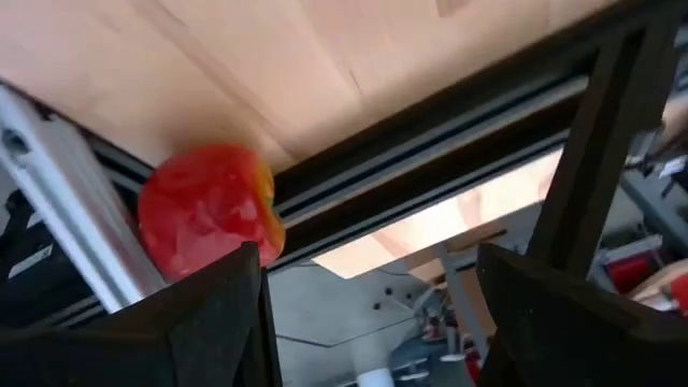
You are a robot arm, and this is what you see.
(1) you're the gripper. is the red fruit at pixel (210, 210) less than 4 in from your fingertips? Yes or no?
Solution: yes
